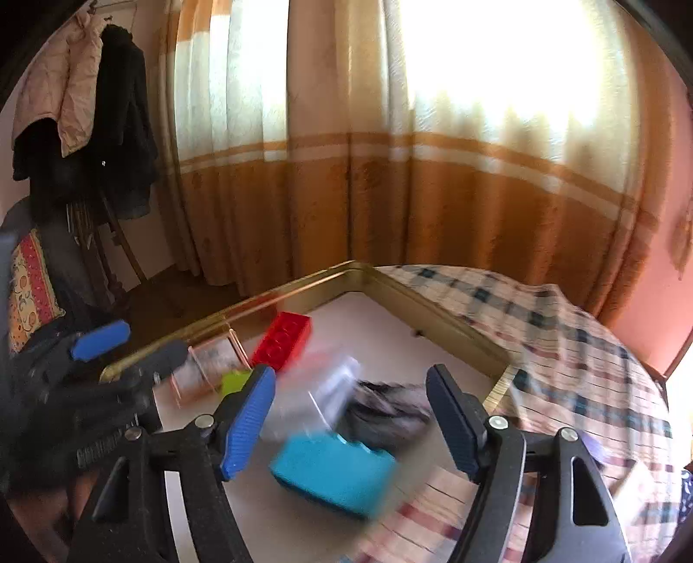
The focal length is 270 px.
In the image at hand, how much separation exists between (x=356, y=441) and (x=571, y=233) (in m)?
0.623

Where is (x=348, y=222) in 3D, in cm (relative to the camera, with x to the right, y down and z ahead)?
(-0.3, -21.4, 72.8)

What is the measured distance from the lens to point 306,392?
0.446ft

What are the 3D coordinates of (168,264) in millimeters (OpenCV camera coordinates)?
(-1249, -232, 1515)

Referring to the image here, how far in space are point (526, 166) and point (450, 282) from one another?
0.362 meters

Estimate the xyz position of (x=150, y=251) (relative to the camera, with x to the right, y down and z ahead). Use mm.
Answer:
(-1313, -308, 1375)

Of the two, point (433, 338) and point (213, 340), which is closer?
point (213, 340)

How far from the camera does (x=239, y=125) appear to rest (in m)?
0.744

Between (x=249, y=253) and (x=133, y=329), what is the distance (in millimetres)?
887

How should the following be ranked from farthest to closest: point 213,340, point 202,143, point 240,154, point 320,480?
point 202,143 → point 240,154 → point 213,340 → point 320,480

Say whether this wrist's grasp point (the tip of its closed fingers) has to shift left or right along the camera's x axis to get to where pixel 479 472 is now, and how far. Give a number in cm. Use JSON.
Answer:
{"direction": "right", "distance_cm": 3.7}

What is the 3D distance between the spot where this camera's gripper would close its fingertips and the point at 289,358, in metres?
0.091

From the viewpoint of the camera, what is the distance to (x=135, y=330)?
1124 mm

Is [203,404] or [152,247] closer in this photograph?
[203,404]

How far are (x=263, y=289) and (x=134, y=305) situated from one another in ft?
3.320

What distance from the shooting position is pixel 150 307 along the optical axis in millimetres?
1275

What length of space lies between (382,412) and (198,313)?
1347mm

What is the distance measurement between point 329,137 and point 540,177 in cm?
50.0

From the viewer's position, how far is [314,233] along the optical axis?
70.8 centimetres

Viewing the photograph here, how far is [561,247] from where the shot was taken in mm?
466

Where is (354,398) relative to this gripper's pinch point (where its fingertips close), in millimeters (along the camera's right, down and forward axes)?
(2, 29, 36)

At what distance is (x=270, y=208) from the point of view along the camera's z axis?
83.6 centimetres

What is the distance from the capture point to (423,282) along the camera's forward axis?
0.340 m

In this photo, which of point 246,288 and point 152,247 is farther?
point 152,247

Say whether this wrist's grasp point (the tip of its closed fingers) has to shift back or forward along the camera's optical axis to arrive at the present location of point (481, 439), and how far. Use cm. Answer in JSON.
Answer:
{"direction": "back", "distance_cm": 6.3}

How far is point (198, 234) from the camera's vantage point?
1.204 metres

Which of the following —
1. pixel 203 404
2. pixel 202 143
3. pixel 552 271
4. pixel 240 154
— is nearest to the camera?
pixel 203 404
